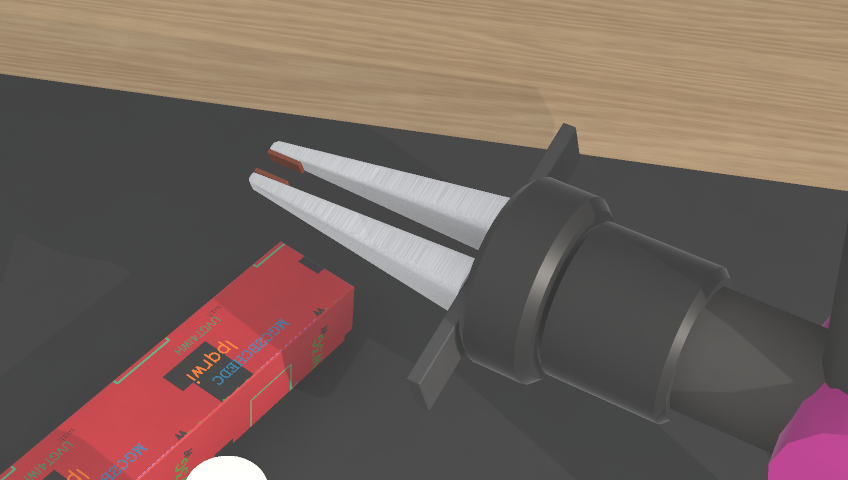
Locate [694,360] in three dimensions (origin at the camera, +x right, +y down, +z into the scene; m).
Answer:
(0.094, 0.042, 0.554)

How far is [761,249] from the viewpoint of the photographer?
0.883 meters

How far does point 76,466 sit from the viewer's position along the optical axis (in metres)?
0.705

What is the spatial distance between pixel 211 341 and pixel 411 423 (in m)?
0.106

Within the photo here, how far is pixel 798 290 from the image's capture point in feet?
2.830

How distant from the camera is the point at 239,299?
780 mm

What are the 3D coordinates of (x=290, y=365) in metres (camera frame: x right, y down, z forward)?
(-0.065, 0.061, 0.775)

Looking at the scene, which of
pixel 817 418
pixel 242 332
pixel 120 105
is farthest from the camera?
pixel 120 105

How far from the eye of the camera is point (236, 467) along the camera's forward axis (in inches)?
22.60

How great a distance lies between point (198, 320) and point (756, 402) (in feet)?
1.037

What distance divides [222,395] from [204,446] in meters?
0.026

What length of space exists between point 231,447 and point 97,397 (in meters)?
0.071

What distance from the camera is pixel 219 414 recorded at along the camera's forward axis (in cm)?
73.8

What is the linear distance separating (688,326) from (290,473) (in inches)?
10.57

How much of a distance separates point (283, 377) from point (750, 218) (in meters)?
0.293

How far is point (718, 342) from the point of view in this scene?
55.2 centimetres

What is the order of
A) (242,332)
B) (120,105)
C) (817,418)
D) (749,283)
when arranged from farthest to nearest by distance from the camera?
(120,105)
(749,283)
(242,332)
(817,418)

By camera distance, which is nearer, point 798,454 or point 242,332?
point 798,454

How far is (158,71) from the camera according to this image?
2106 millimetres

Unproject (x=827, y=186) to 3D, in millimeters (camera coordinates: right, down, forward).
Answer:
(518, -69, 2042)

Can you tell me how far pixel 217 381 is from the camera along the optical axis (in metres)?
0.744

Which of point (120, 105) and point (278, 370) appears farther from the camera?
point (120, 105)
